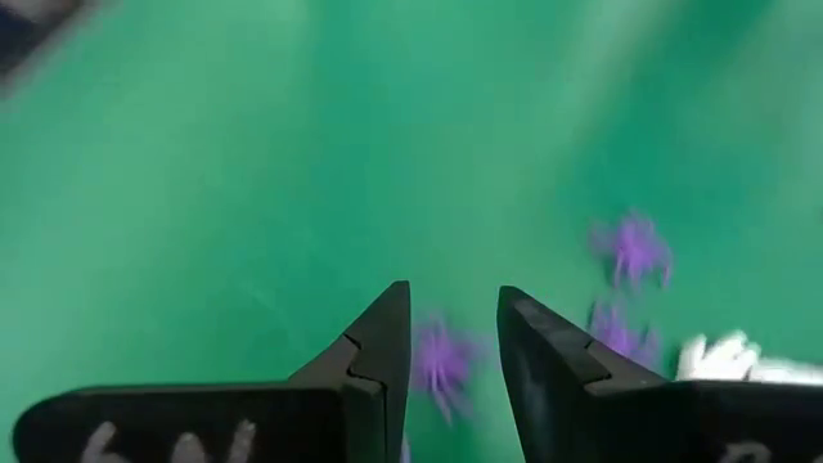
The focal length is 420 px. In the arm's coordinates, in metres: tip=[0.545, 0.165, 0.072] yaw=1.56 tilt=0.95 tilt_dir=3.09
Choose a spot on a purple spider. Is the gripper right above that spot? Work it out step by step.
Purple spider: at (441, 360)
Going straight down, the gripper lands at: (436, 351)
Gap right in the image ~ 0.002 m
Gap up in the image ~ -0.003 m
Image right, in the arm's axes = (cos(yaw), sin(yaw)) = (cos(1.56), sin(1.56)) = (0.011, 1.000)
Image up, in the arm's axes = (-sin(yaw), cos(yaw)) = (-1.000, 0.011)
Move = gap right * image right + gap up * image up = 0.002 * (0.011, 1.000) + (-0.003) * (-1.000, 0.011) = (0.003, 0.002) m
Goal = tip + move = (0.545, 0.165) + (0.003, 0.002) = (0.548, 0.167) m
Distance to move = sqrt(0.003**2 + 0.002**2) = 0.004 m
Lined up (within 0.02 m)? 0.004 < 0.02, so yes
